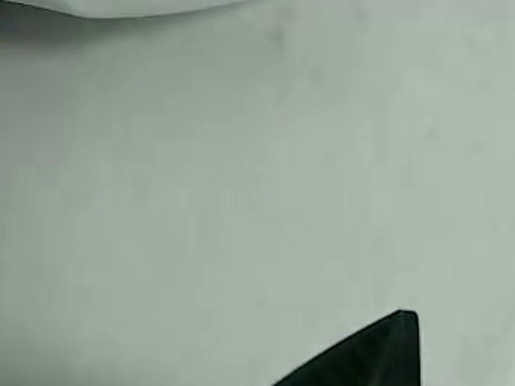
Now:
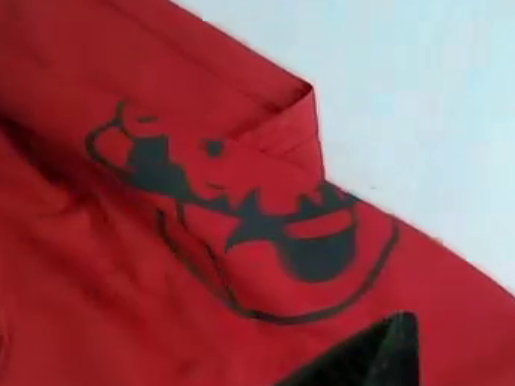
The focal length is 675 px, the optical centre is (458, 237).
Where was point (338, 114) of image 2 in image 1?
out of view
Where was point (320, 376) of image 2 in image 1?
on the gripper
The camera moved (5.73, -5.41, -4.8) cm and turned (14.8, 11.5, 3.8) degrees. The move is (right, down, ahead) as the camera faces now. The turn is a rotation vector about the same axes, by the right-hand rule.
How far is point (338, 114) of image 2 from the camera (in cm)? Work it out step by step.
Match in image 1: out of view, so can't triangulate
Depth ≈ 35.2 cm
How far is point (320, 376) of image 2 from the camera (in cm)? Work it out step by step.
Match in image 1: it moves with the camera, so can't triangulate
Depth ≈ 11.1 cm
